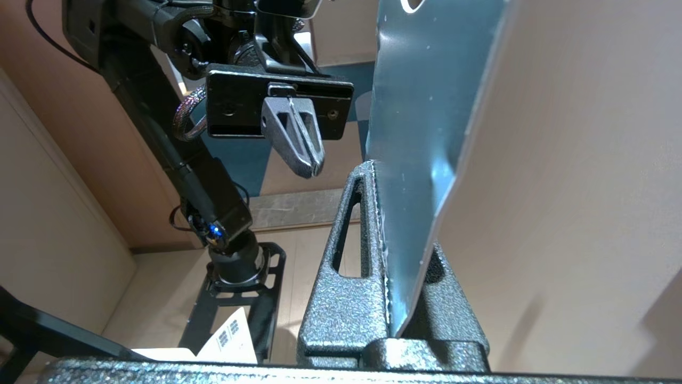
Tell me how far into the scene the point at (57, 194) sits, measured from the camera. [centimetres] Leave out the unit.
90.0
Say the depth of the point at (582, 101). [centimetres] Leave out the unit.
38.9
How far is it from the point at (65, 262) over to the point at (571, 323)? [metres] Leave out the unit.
1.139
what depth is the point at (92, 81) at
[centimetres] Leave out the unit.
84.1
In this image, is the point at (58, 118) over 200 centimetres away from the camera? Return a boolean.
false
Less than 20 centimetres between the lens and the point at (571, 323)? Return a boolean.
false
